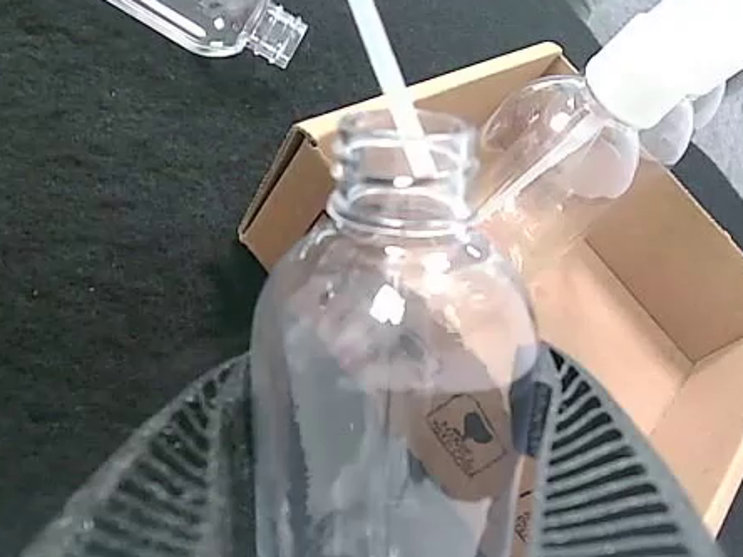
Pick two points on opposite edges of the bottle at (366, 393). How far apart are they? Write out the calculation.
Actual size ≈ 4.5 cm
Edge pixels: (253, 393), (531, 393)
Size in pixels = 531 - 253 = 278 px
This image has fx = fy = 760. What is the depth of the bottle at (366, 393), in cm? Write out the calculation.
Distance from the camera = focal length × actual size / size in pixels = 760 × 4.5 / 278 = 12.3 cm
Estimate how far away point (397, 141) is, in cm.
12.1
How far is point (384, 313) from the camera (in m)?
0.12
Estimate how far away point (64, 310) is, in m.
0.20
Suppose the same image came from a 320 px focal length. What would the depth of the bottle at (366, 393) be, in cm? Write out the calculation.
Distance from the camera = focal length × actual size / size in pixels = 320 × 4.5 / 278 = 5.2 cm
